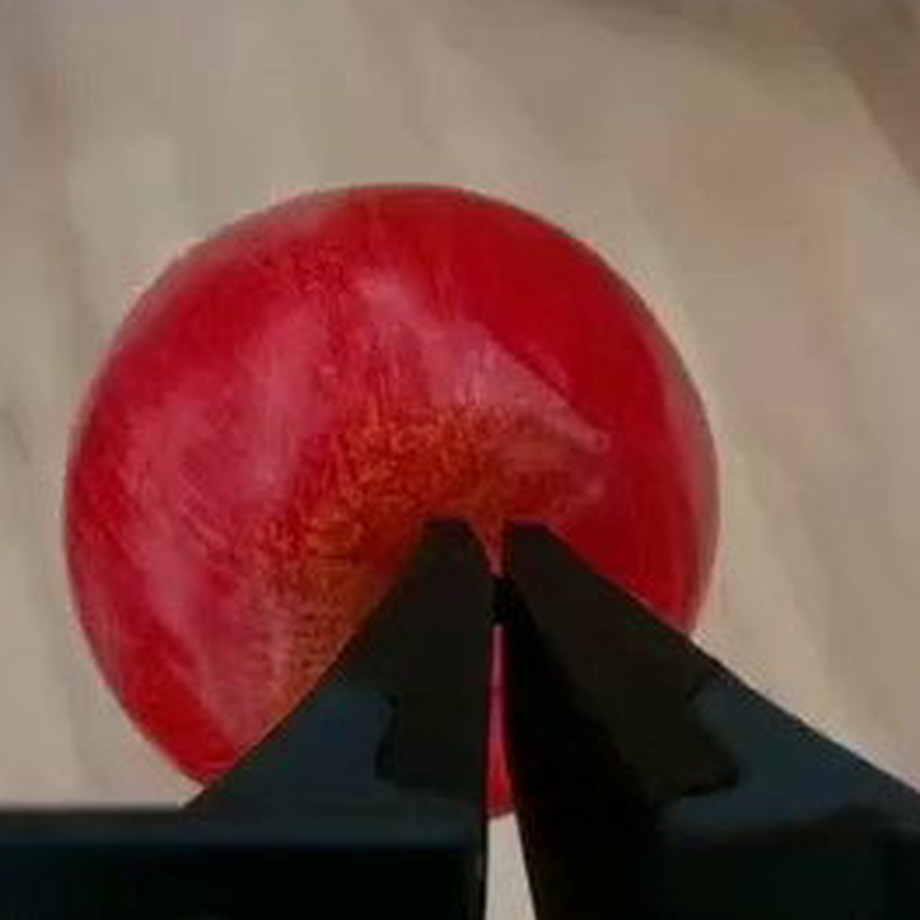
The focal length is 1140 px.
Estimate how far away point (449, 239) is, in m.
0.133
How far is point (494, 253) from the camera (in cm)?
13.2
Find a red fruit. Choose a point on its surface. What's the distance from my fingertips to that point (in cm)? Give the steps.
Where the fingertips would meet: at (509, 564), depth ≈ 10.9 cm
Red fruit: at (390, 365), depth ≈ 12.2 cm
Forward = object depth - fingertip depth = 12.2 - 10.9 = 1.3 cm
Right of the fingertips ≈ -1.1 cm
Down from the fingertips ≈ -1.9 cm
Distance = sqrt(forward^2 + right^2 + down^2) = sqrt(1.3^2 + (-1.1)^2 + (-1.9)^2) = 2.6 cm
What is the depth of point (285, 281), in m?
0.128
